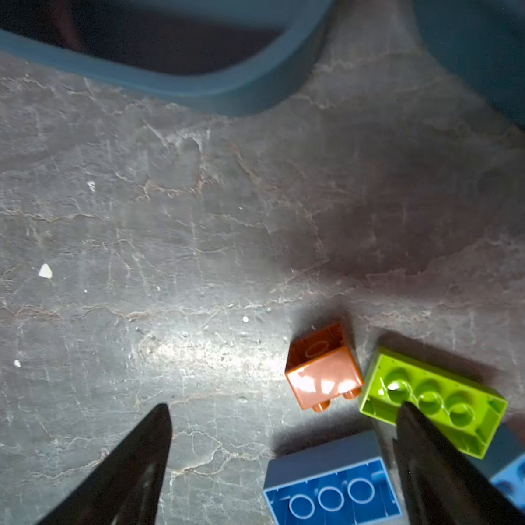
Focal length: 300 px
Prompt: If this picture were projected onto a screen, which side would the lime green brick at (457,403) be on for the audience in front: right or left?
A: right B: left
Response: A

Prompt: Suppose a straight sweep across the picture passes the light blue brick at (326,485) and then the lime green brick at (457,403). Does it end on the left or right side?
A: left B: right
Response: B

Prompt: Pushing a blind up over this picture from the bottom, which disappears first: the light blue brick at (326,485) or the lime green brick at (457,403)?
A: the light blue brick B: the lime green brick
Response: A

Prompt: With y measured upward from the image's bottom edge, is the y of the lime green brick at (457,403) greater than the y of the light blue brick at (326,485)?
A: no B: yes
Response: B

